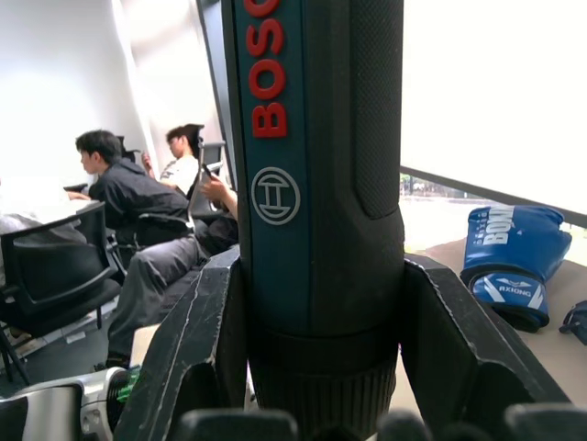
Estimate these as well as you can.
Query: Distance from camera: which is greater, the spot at pixel (497, 318) or the spot at pixel (74, 415)?
Result: The spot at pixel (74, 415).
Query: Distance from camera: which is greater, the spot at pixel (417, 392) or the spot at pixel (512, 163)?
Result: The spot at pixel (512, 163).
Query: What distance separates the spot at pixel (398, 60) from the camera?
Result: About 2.6 inches.
Query: How far off is the spot at pixel (398, 60) from the spot at pixel (512, 163)?
Result: About 38.1 inches.
